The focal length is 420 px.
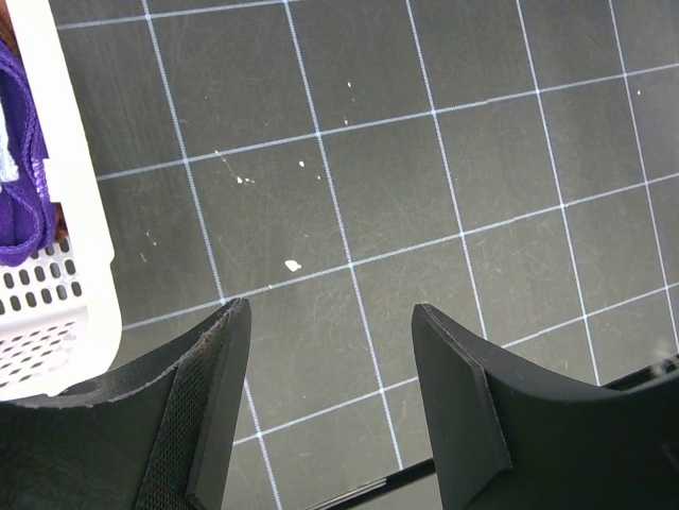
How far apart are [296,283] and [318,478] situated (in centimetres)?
16.0

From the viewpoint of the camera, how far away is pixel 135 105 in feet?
0.987

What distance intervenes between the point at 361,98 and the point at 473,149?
4.31 inches

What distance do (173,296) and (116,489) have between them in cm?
26.1

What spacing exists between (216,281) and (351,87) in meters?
0.189

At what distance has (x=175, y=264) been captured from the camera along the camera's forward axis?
308 mm

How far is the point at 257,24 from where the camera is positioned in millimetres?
322

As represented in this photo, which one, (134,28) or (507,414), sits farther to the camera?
(134,28)

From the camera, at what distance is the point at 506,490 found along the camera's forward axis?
0.074 metres

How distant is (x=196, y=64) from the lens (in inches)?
12.25

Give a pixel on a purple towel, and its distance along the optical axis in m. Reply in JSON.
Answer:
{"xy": [21, 159], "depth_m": 0.218}

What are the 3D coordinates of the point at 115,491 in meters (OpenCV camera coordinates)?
(-0.034, 0.036, 0.063)

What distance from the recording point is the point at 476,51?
0.367 meters

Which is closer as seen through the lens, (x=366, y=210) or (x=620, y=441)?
(x=620, y=441)

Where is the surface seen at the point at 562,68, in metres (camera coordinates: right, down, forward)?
(0.210, -0.178, 0.389)

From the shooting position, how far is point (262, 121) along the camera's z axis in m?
0.323

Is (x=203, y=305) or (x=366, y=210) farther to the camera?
(x=366, y=210)

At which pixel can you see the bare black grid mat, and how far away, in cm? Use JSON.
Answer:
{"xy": [424, 191], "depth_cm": 35.6}

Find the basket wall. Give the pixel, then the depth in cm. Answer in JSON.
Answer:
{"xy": [74, 213], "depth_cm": 20.0}

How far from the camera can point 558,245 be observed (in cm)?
38.9
